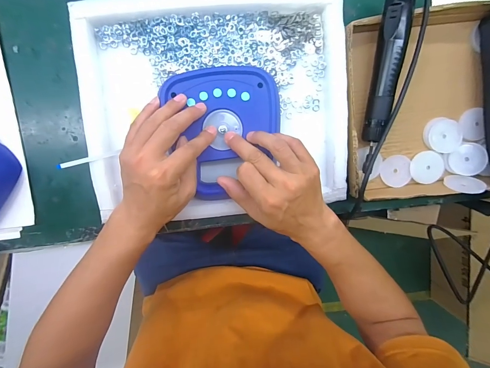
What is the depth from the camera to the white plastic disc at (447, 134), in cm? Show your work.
Edge pixels: (444, 118), (444, 153)
True size across the line of sight: about 5.6 cm
Size in the image = 153 - 118 = 35 px
Focal length: about 260 px
Depth = focal length * true size / size in the image = 260 * 5.6 / 35 = 41.6 cm
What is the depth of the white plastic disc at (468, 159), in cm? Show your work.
Edge pixels: (444, 158), (488, 158)
True size across the line of sight: about 6.9 cm
Size in the image = 488 - 444 = 44 px
Depth = focal length * true size / size in the image = 260 * 6.9 / 44 = 40.8 cm
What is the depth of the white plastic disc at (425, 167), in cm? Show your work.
Edge pixels: (409, 167), (444, 167)
True size across the line of sight: about 5.7 cm
Size in the image = 444 - 409 = 35 px
Depth = focal length * true size / size in the image = 260 * 5.7 / 35 = 42.3 cm
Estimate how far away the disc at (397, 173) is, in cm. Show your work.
Edge pixels: (396, 154), (396, 187)
True size across the line of sight: about 5.3 cm
Size in the image = 187 - 154 = 33 px
Depth = focal length * true size / size in the image = 260 * 5.3 / 33 = 41.8 cm
